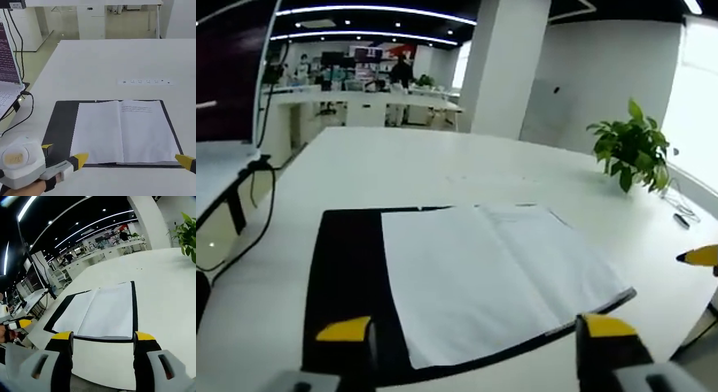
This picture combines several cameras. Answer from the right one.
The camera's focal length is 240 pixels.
**Question:** I'm trying to figure out if the folder at (348, 279) or the point at (483, 255) is closer to the camera. Which?
**Answer:** folder at (348, 279)

**Question:** Next: depth of the point at (618, 117) minus depth of the point at (584, 158). Measure in mm.
**Answer:** 948

**Question:** Quick one: depth of the point at (372, 214) (mm)?
**Answer:** 419

**Question:** Figure out whether the point at (293, 349) or the point at (467, 85) is nearer the camera.
**Answer:** point at (293, 349)

**Question:** In the actual world, the point at (618, 117) is how far from the folder at (348, 279) (mm)?
**Answer:** 3024

**Question:** For the log: distance between the point at (584, 158) and the point at (526, 281) (mm)?
**Answer:** 1268

**Question:** How far away from the viewer does the point at (526, 281) sit (mm)?
**Answer:** 311

